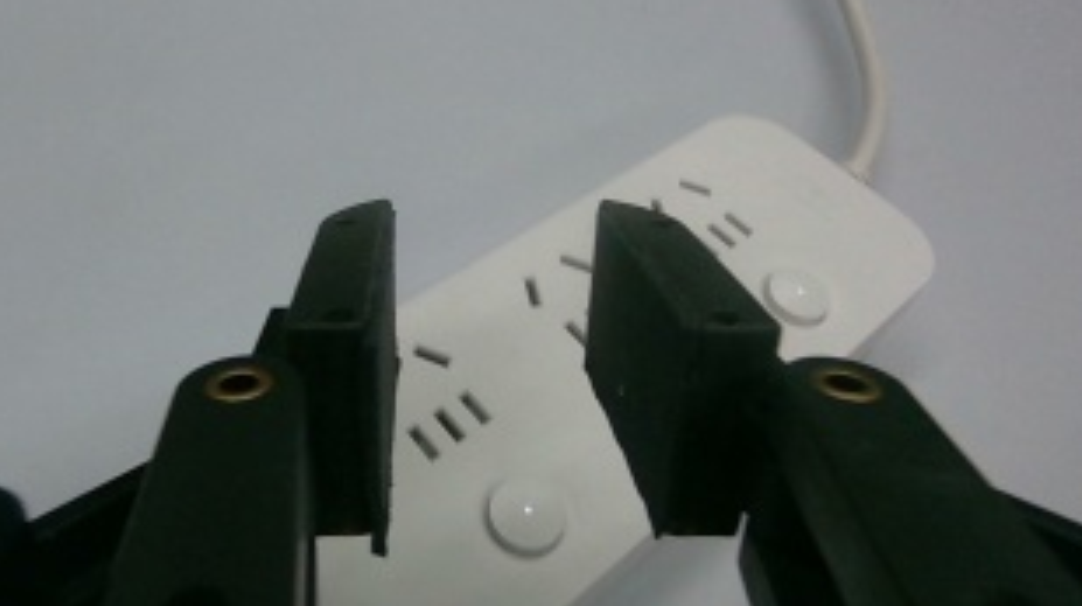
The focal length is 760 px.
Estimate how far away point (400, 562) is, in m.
0.14
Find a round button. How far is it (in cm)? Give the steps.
Location: (526, 502)
Opposite edges: (488, 518), (565, 518)
Span in the image = 565 - 488 = 77 px
Actual span: about 1.4 cm
Depth = focal length * actual span / span in the image = 760 * 1.4 / 77 = 13.8 cm
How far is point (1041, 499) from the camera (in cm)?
18.5
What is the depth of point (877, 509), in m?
0.06
